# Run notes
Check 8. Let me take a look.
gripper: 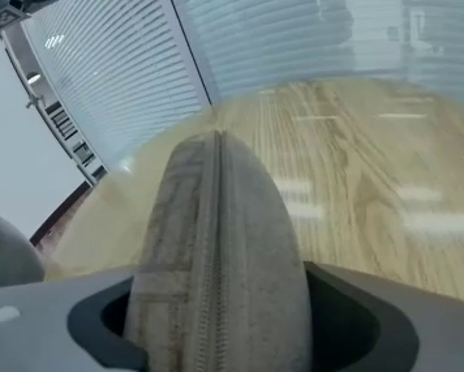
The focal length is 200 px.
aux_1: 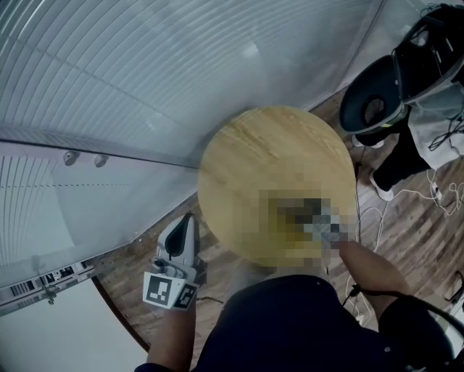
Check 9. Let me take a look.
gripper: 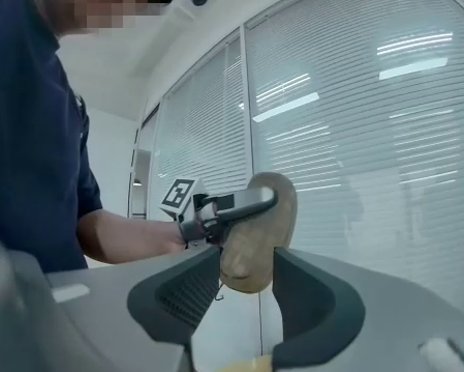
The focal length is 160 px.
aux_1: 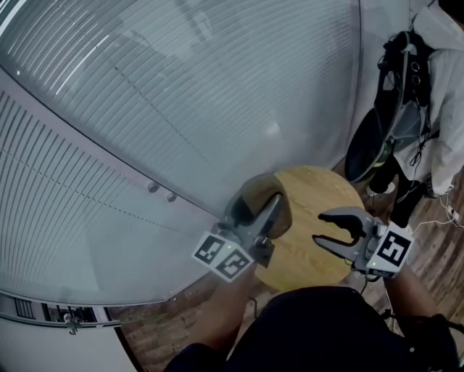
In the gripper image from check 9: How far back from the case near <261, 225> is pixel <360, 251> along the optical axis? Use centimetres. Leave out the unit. 15.8
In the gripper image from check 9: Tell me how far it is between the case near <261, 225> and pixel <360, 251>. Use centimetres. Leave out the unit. 39.0
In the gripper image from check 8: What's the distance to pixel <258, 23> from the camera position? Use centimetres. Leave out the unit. 34.2
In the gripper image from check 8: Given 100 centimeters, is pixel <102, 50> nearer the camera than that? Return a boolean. True
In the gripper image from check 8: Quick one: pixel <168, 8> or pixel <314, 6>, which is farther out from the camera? pixel <168, 8>
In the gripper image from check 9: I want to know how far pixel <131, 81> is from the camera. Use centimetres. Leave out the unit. 209.9
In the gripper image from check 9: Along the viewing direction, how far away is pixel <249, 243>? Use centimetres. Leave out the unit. 18.7
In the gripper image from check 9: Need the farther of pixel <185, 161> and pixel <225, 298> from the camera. pixel <185, 161>
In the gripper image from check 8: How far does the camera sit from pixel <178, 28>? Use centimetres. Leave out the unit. 41.0
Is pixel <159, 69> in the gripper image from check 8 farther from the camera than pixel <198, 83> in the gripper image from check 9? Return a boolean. False
